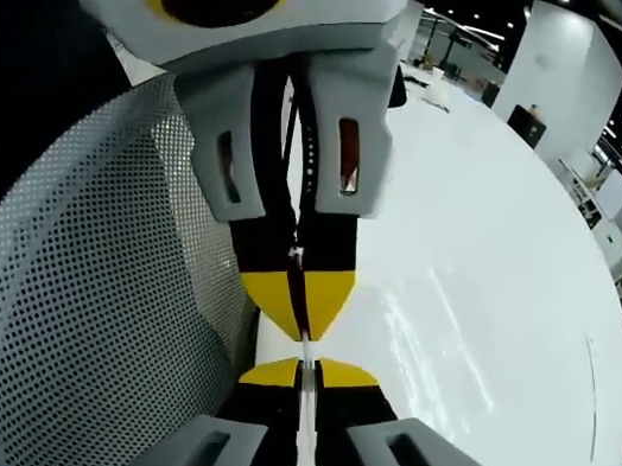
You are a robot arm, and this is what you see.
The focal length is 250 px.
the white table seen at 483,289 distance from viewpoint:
24 centimetres
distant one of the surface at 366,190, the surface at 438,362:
The surface at 438,362
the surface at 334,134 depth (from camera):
8 centimetres
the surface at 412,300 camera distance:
22 centimetres
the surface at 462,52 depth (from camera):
343 centimetres
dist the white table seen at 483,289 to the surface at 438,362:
12 centimetres
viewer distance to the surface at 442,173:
39 centimetres
